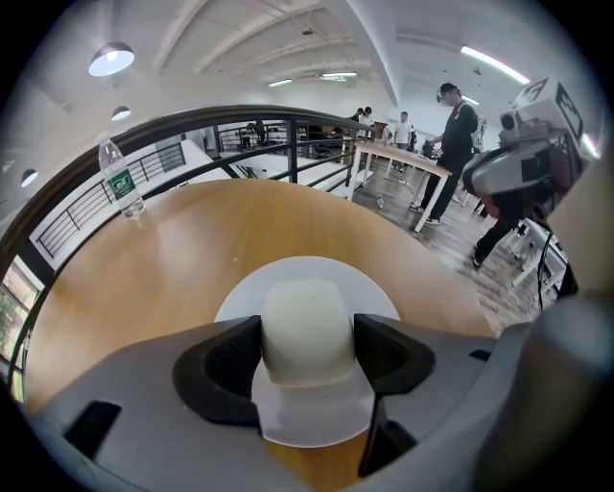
* **pixel column 204, row 317 z-depth:** 0.4 ft.
* **z offset pixel column 377, row 201 from pixel column 220, row 301:** 5.9 ft.
* **farther one between pixel column 389, row 211 and pixel column 257, row 163:** Pixel column 257, row 163.
* **camera distance pixel column 421, row 129 minus pixel column 385, row 150:** 7.0 ft.
* **distance between pixel column 389, row 211 and pixel column 204, row 317:** 7.2 ft.
* **3D distance between pixel column 385, row 150 and pixel column 421, row 129:** 15.7 ft.
